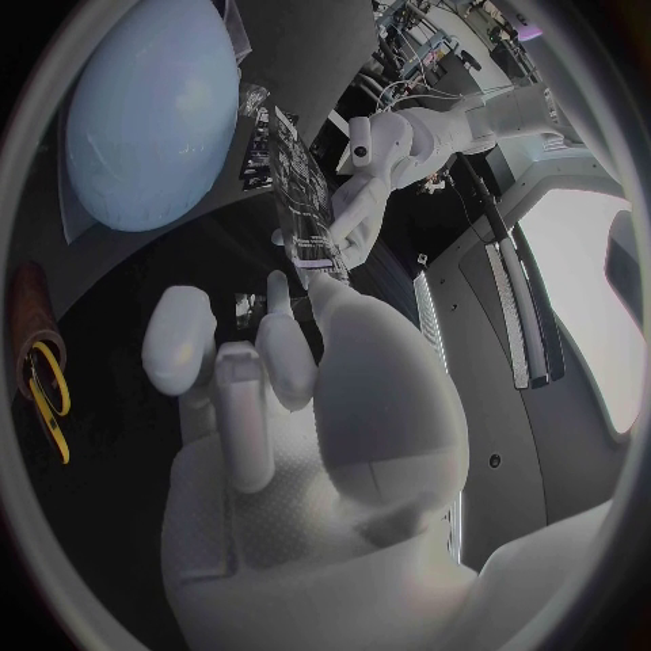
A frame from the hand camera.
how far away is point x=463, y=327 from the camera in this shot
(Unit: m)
Depth: 1.489 metres.
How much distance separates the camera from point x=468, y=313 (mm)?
Roughly 1503 millimetres from the viewpoint.
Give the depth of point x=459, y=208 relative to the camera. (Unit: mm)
The depth is 2113 millimetres.
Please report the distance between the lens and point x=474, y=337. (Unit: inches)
Its depth is about 52.2 inches.
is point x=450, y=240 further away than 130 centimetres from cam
yes
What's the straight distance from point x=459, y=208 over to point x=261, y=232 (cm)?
That's roughly 291.0 centimetres.
